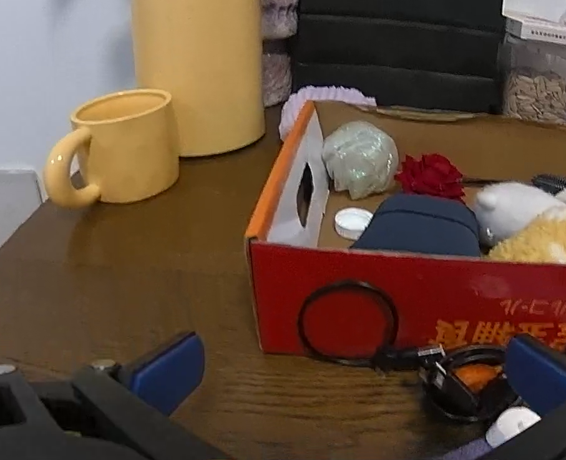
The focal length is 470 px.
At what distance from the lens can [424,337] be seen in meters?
0.214

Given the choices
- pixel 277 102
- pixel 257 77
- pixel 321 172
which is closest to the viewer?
pixel 321 172

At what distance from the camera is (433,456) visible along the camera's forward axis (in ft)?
0.592

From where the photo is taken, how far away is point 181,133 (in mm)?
447

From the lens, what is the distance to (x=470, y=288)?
0.192 meters

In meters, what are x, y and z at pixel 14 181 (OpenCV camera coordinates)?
(-0.575, -0.099, 0.861)

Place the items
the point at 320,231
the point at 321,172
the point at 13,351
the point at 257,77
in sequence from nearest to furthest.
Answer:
the point at 13,351 < the point at 320,231 < the point at 321,172 < the point at 257,77

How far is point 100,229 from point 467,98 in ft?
1.494

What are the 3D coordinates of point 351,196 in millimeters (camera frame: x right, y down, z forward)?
(56, -28, 379)

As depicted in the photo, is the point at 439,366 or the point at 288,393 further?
the point at 288,393

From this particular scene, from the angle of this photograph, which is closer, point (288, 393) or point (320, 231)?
point (288, 393)

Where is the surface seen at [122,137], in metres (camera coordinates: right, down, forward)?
(-0.133, -0.074, 0.360)

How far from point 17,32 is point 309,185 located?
2.383 ft

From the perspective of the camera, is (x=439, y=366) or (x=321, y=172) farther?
(x=321, y=172)

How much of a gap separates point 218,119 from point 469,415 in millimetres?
360

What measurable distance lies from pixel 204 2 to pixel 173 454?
16.21 inches

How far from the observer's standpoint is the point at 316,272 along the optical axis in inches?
7.95

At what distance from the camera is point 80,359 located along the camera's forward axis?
240 millimetres

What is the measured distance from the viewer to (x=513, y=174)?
1.266 ft

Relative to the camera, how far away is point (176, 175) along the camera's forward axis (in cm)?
42.2

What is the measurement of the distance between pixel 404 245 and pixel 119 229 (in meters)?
0.226

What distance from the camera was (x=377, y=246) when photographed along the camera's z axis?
244mm

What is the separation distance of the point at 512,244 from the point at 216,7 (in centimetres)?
33.5
